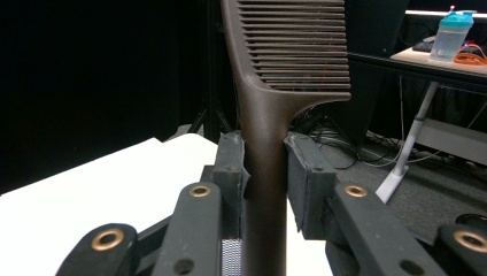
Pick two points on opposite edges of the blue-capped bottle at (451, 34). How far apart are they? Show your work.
Real span ≈ 8.6 cm
Opposite edges: (439, 28), (463, 40)
Apparent span = √((463 - 439)² + (40 - 28)²) = 27 px
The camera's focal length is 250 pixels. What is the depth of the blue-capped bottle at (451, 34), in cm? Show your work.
Depth = focal length · real span / apparent span = 250 · 8.6 / 27 = 79.6 cm
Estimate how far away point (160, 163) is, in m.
0.440
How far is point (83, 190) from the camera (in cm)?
37.4
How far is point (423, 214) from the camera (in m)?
1.224
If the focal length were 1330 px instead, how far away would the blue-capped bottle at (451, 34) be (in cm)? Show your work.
Depth = focal length · real span / apparent span = 1330 · 8.6 / 27 = 423.6 cm
